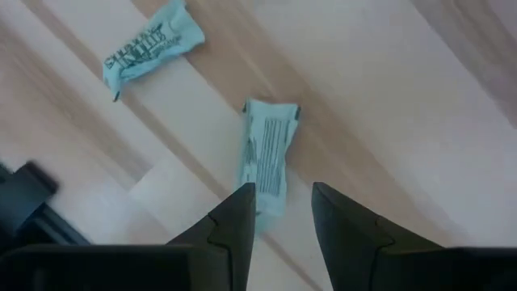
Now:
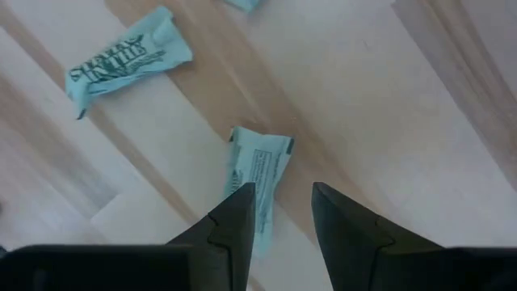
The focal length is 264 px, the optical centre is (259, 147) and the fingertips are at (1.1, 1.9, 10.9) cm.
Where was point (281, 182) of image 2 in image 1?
[291, 146]
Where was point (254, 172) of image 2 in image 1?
[267, 138]
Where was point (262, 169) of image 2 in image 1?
[273, 135]
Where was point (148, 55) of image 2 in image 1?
[167, 40]
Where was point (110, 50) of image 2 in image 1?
[136, 39]
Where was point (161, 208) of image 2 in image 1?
[189, 179]
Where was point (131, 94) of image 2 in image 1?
[155, 77]
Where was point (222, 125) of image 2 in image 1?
[237, 99]
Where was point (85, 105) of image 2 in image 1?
[118, 89]
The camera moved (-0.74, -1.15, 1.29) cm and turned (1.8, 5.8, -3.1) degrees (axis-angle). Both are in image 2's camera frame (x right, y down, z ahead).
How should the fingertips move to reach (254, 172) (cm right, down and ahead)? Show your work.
In image 1: (267, 138)
Lens distortion: small
Corrected for the turn = (267, 138) rotated by (-1.8, -5.8, 3.1) degrees = (241, 146)
Parallax in y = 146 − 172 = -26 px
Pixels from centre = 146 − 147 = -1 px
Depth = (focal length × move down − pixels from centre × move ahead) ÷ parallax = (264 × (-1.15) − (-1) × 1.29) ÷ (-26) = (-303.6 − (-1.29)) ÷ (-26) = -302.31 ÷ (-26) = 11.6 cm
Right of the camera = (x − centre x) × depth ÷ focal length = (254 − 259) × 11.6 ÷ 264 = -0.2 cm
Down from the camera = (y − centre y) × depth ÷ focal length = (172 − 147) × 11.6 ÷ 264 = 1.1 cm
From the fingertips = (right, down, depth) − fingertips = (-0.2, 1.1, 11.6) − (1.1, 1.9, 10.9) = (-1.3, -0.8, 0.7) cm
Between the fingers? maybe
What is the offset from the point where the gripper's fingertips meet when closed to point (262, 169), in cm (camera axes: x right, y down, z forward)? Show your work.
In image 1: (273, 135)
Lens distortion: small
Corrected for the turn = (273, 135) rotated by (-1.8, -5.8, 3.1) degrees = (247, 143)
Parallax in y = 143 − 169 = -26 px
Pixels from centre = 143 − 147 = -4 px
Depth = (focal length × move down − pixels from centre × move ahead) ÷ parallax = (264 × (-1.15) − (-4) × 1.29) ÷ (-26) = (-303.6 − (-5.16)) ÷ (-26) = -298.44 ÷ (-26) = 11.5 cm
Right of the camera = (x − centre x) × depth ÷ focal length = (262 − 259) × 11.5 ÷ 264 = 0.1 cm
Down from the camera = (y − centre y) × depth ÷ focal length = (169 − 147) × 11.5 ÷ 264 = 1.0 cm
From the fingertips = (right, down, depth) − fingertips = (0.1, 1.0, 11.5) − (1.1, 1.9, 10.9) = (-1.0, -0.9, 0.6) cm
Between the fingers? maybe
